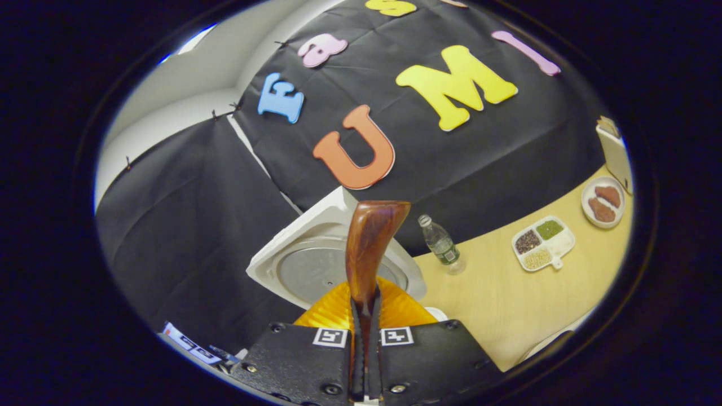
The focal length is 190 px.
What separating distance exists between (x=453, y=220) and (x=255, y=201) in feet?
2.739

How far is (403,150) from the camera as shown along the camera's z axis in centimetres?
56.7

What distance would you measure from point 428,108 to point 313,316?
63.5cm

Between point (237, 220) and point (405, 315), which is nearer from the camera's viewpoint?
point (405, 315)

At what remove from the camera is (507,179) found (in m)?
0.439

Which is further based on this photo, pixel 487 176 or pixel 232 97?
pixel 232 97

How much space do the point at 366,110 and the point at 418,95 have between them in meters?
0.197

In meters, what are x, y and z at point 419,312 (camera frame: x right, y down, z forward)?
(0.033, 0.068, 0.081)

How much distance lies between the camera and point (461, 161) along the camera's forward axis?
1.642 ft

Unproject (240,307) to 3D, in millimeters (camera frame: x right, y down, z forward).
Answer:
(-512, 482, 507)

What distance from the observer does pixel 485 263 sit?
0.410 metres

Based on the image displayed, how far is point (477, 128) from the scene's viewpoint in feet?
1.406

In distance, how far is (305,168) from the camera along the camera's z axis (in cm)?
74.2

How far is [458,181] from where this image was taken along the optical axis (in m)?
0.529

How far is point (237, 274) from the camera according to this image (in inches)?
22.13

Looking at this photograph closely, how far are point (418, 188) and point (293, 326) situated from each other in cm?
60.1

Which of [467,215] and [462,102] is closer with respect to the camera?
[462,102]
